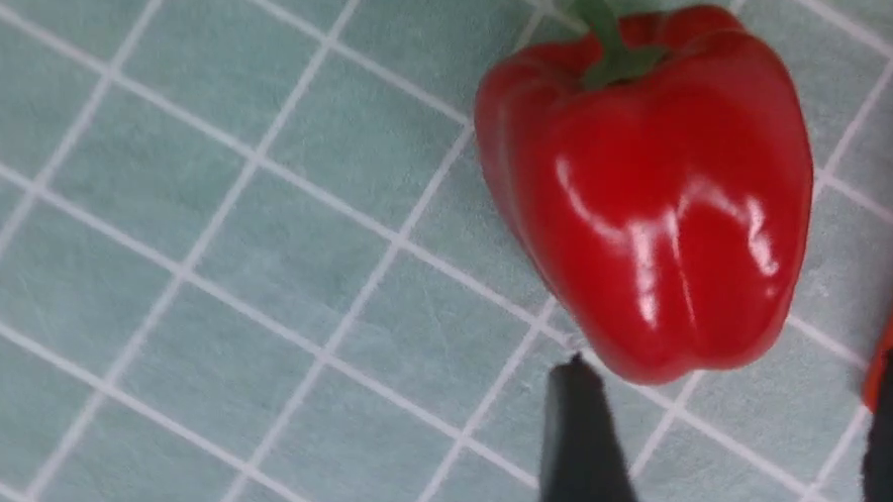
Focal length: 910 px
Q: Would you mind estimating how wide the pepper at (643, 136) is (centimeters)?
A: Probably around 6.9cm.
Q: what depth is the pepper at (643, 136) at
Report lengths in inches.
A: I'd estimate 7.8in.
